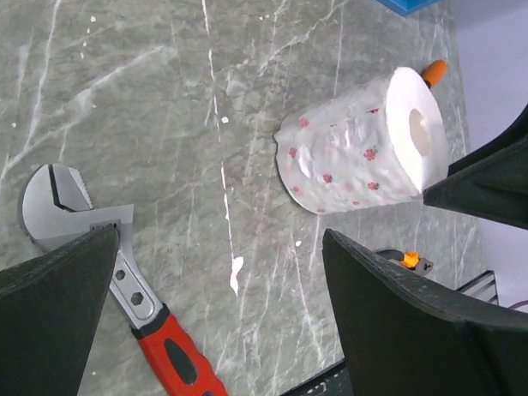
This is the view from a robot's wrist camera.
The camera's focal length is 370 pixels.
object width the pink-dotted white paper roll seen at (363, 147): 4 inches
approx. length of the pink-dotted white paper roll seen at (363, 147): 6 inches
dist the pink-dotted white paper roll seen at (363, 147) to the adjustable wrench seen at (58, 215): 9 inches
